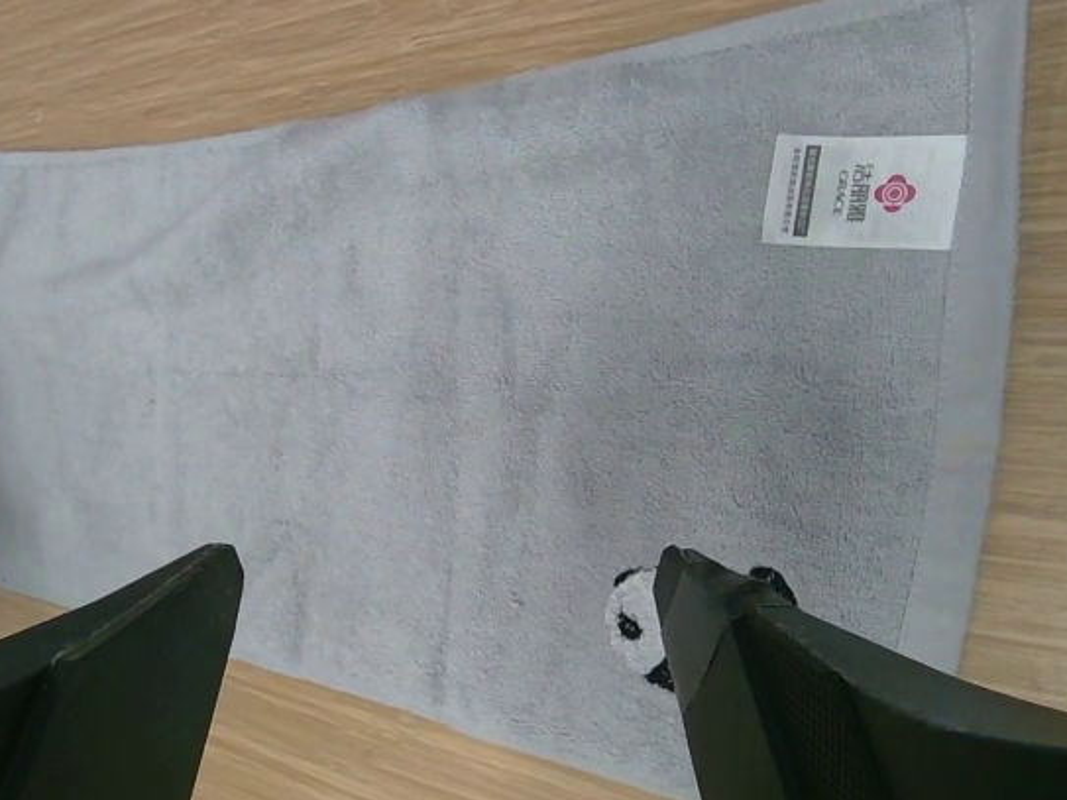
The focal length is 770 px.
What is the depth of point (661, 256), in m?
0.25
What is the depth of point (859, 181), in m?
0.22
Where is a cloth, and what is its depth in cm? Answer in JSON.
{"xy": [417, 354], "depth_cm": 30.0}
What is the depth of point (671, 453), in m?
0.25
